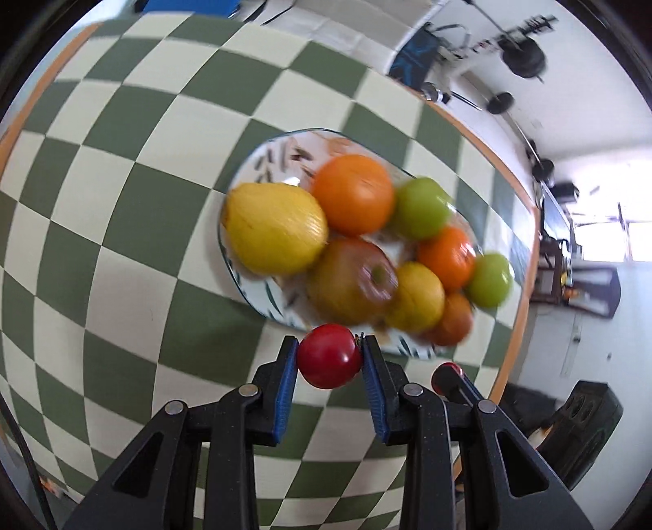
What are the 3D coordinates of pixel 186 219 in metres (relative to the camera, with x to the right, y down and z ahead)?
(-0.111, -0.045, 0.170)

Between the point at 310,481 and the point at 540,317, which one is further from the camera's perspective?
the point at 540,317

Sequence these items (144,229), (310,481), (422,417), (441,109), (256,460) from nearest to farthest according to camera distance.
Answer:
(422,417)
(144,229)
(256,460)
(310,481)
(441,109)

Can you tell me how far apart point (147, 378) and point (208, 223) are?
144mm

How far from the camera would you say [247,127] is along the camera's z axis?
182 mm

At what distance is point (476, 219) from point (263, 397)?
33.1cm

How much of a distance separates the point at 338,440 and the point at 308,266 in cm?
19.9

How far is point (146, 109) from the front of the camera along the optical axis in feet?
0.471

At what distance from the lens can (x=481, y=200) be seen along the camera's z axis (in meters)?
0.293

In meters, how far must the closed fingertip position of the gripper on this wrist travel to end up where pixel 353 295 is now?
0.036

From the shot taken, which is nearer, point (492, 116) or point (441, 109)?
point (441, 109)

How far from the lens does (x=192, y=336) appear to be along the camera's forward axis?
176 millimetres

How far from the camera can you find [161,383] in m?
0.165

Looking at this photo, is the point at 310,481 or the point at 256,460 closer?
the point at 256,460

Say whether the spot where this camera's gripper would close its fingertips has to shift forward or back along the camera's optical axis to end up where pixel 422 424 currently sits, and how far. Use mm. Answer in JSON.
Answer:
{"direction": "back", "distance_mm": 72}

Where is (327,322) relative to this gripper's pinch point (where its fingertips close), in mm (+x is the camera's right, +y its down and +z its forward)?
(0, -3, 43)

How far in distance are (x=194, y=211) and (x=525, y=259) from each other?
0.502 m

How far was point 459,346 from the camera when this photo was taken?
0.942ft

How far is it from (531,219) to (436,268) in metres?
0.361

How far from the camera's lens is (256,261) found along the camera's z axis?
142mm

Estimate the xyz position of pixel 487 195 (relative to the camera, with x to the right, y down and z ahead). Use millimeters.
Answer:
(234, -119, 299)

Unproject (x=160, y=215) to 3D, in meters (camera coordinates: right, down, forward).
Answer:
(-0.133, -0.049, 0.162)

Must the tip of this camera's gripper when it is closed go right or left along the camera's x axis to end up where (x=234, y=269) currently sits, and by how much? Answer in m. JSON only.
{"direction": "left", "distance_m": 0.062}

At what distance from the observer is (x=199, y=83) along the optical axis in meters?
0.159

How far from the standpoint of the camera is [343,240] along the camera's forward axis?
16.5 cm

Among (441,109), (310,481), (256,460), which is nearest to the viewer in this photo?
(256,460)

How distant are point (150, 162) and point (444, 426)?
0.247m
